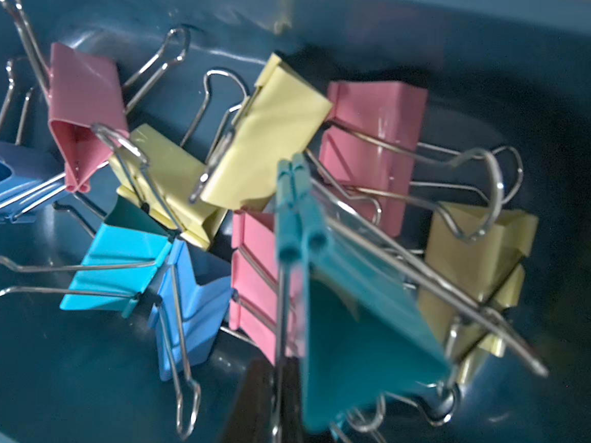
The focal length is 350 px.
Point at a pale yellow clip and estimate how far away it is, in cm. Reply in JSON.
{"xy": [281, 120], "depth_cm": 11.7}
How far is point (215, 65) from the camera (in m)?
0.147
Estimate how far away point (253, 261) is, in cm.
13.2
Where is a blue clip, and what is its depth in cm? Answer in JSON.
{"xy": [132, 237], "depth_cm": 15.2}
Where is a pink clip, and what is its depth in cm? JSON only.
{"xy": [84, 93], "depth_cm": 13.2}
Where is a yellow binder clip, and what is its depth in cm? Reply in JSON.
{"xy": [175, 167], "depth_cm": 14.4}
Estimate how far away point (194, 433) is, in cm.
6.8
